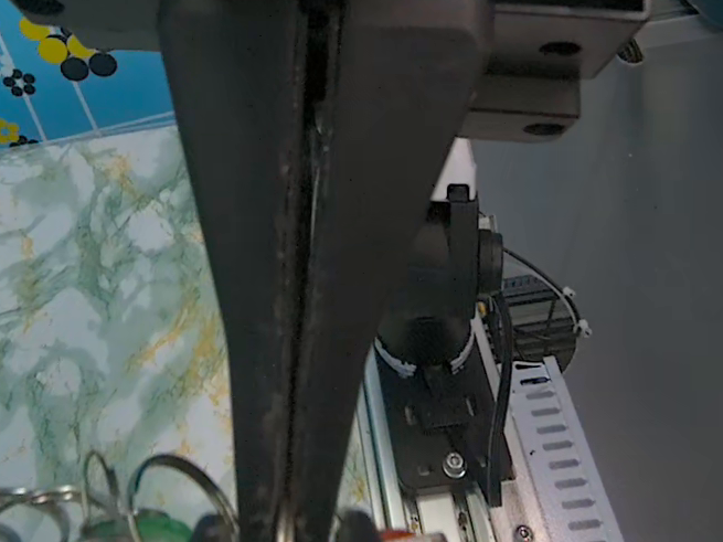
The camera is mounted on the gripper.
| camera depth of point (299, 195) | 10.4 centimetres. |
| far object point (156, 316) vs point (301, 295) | Point (156, 316). |
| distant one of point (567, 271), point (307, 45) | Point (567, 271). |
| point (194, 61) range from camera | 9.6 centimetres. |
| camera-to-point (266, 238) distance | 10.1 centimetres. |
